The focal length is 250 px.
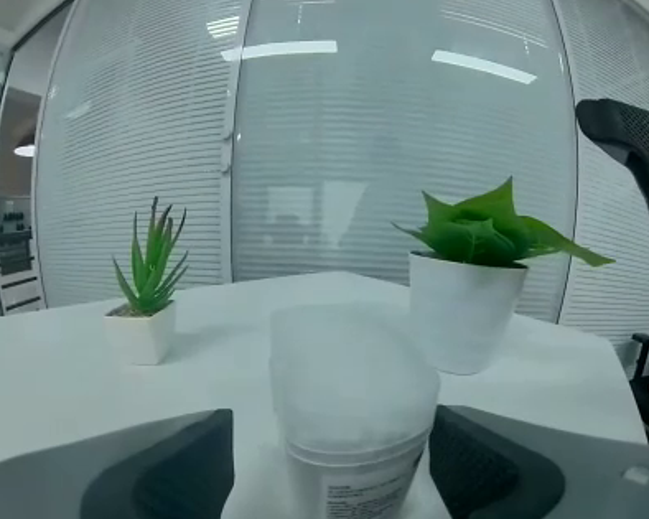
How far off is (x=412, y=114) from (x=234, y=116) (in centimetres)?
48.4

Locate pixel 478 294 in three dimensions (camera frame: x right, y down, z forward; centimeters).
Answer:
(11.3, 2.4, 16.2)

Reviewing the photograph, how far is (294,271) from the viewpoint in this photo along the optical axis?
27.30 inches

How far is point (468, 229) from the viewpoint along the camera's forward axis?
16.5 centimetres

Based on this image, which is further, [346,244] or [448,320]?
[346,244]

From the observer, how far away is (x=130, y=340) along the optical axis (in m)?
0.17

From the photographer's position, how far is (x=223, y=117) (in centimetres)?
65.6

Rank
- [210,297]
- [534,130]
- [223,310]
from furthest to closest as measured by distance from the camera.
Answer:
[534,130] → [210,297] → [223,310]

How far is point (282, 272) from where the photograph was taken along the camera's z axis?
2.292ft

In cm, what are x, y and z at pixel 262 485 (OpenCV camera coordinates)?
(-3.1, 10.5, 8.8)

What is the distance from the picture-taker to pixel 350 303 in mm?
381

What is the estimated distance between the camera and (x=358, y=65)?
0.60m

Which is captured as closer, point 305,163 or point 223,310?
point 223,310

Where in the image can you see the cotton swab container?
[348, 429]

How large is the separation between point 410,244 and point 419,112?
0.36m

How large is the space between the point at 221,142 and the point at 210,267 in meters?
0.36

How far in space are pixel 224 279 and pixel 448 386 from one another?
665mm

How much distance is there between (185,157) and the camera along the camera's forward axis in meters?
0.68
